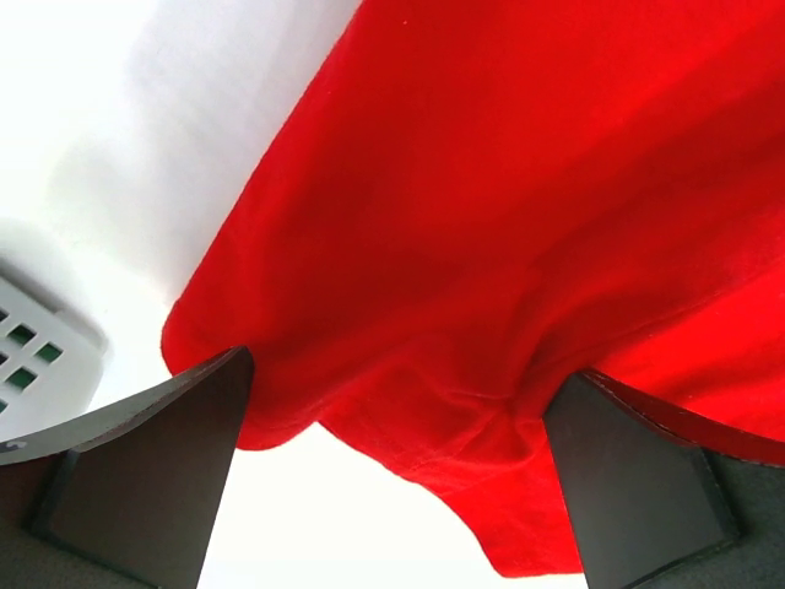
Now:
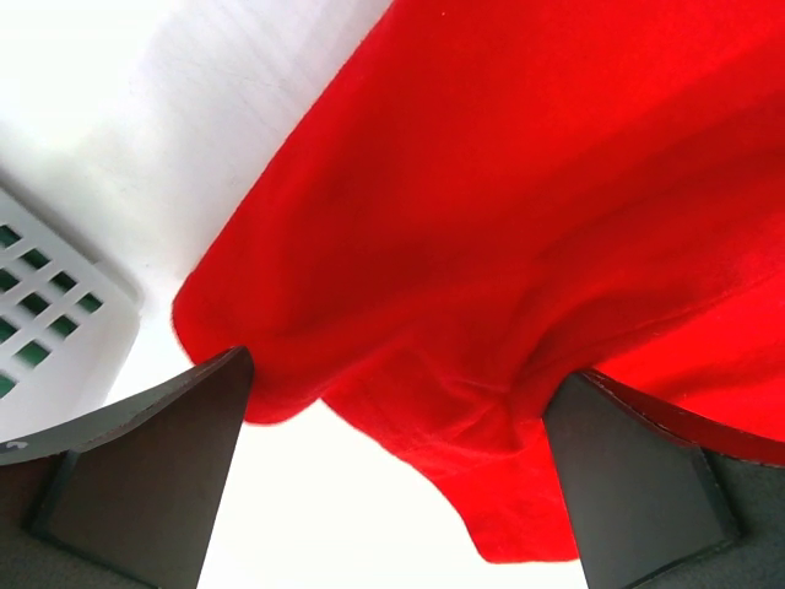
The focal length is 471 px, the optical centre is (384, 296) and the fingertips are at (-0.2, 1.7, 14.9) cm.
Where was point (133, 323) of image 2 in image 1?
[95, 369]
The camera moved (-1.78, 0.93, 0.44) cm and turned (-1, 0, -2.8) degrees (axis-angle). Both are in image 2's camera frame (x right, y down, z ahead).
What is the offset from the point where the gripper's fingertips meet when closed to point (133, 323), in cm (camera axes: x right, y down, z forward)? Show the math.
Match in image 1: (95, 369)
Lens distortion: small
With the camera's turn undone = (95, 369) rotated by (1, 0, 2.8) degrees = (93, 346)
Parallax in x = 93 - 133 = -40 px
Pixels from centre = 93 - 384 = -291 px
Depth = (focal length * move right - pixels from centre * move ahead) / parallax = (471 * (-1.78) - (-291) * 0.44) / (-40) = (-838.38 - (-128.04)) / (-40) = -710.34 / (-40) = 17.8 cm
Right of the camera = (x - centre x) * depth / focal length = (133 - 384) * 17.8 / 471 = -9.5 cm
Down from the camera = (y - centre y) * depth / focal length = (323 - 296) * 17.8 / 471 = 1.0 cm
From the fingertips = (right, down, depth) - fingertips = (-9.5, 1.0, 17.8) - (-0.2, 1.7, 14.9) = (-9.3, -0.7, 2.9) cm
Would the fingertips close on that exact spot? no
